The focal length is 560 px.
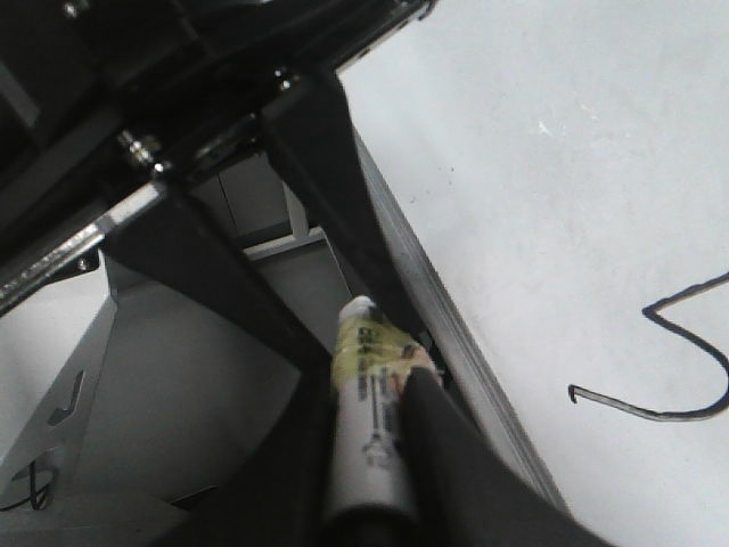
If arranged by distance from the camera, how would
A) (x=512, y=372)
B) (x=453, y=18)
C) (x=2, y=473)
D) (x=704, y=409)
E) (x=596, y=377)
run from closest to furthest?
1. (x=704, y=409)
2. (x=596, y=377)
3. (x=512, y=372)
4. (x=453, y=18)
5. (x=2, y=473)

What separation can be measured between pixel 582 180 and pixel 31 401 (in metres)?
0.429

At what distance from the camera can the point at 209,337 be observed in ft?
4.339

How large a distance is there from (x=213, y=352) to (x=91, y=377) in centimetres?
84.0

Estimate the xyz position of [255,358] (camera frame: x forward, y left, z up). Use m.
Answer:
(1.286, 0.261, -0.223)

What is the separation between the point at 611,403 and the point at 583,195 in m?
0.096

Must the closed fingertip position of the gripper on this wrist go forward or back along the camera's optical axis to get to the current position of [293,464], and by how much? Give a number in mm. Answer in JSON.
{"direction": "back", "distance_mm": 39}

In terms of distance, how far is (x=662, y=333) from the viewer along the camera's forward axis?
0.767ft

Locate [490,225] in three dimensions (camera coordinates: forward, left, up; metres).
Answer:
(0.301, -0.065, 0.020)

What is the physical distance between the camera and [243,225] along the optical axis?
51.29 inches

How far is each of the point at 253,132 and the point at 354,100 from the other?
0.263m

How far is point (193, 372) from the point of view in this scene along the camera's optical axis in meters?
1.279

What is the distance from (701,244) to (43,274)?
23.3 cm

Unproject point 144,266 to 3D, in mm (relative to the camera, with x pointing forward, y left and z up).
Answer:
(127, 51, -1)

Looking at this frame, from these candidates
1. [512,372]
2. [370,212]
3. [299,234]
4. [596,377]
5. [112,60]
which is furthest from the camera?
[299,234]

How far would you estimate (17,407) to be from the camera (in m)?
0.436

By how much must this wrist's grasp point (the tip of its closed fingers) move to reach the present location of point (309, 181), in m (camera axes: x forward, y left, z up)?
(0.019, 0.015, 0.051)

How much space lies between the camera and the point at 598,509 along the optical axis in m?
0.239

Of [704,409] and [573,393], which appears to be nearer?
[704,409]

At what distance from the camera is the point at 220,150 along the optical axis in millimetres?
147

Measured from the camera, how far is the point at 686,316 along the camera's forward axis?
0.229m

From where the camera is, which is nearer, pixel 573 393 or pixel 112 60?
pixel 112 60

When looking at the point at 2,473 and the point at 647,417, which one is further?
the point at 2,473

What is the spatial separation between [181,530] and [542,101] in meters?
0.277

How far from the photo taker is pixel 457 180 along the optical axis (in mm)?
321

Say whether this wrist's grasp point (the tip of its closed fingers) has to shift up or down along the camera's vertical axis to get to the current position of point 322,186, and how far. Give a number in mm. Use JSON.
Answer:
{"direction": "up", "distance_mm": 50}

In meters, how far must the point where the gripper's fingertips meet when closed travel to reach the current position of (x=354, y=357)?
0.014
